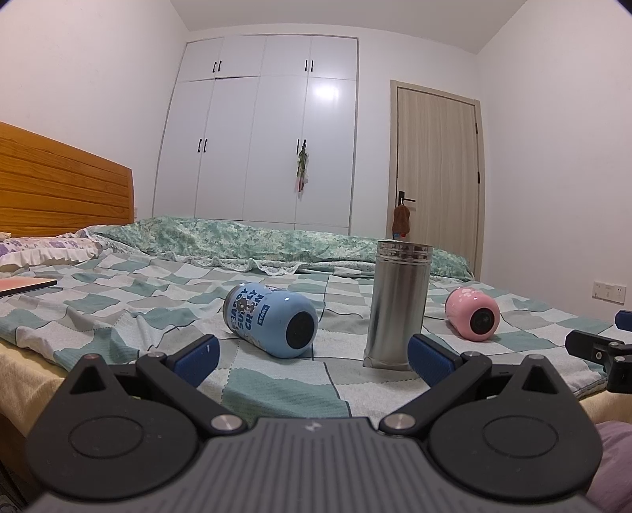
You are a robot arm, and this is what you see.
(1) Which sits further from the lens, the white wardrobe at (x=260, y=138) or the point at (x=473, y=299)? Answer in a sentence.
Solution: Comparing the point at (x=473, y=299) with the white wardrobe at (x=260, y=138), the object at greater depth is the white wardrobe at (x=260, y=138).
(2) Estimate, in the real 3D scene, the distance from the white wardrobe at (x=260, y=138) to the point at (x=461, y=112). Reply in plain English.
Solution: Straight-line distance, the white wardrobe at (x=260, y=138) to the point at (x=461, y=112): 6.1 feet.
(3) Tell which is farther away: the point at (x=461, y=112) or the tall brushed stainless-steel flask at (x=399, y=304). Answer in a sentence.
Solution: Between the point at (x=461, y=112) and the tall brushed stainless-steel flask at (x=399, y=304), the more distant from the lens is the point at (x=461, y=112).
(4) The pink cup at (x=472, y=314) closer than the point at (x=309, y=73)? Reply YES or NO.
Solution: YES
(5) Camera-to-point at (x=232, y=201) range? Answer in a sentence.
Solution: The camera sees the point at (x=232, y=201) at a depth of 7.7 feet.
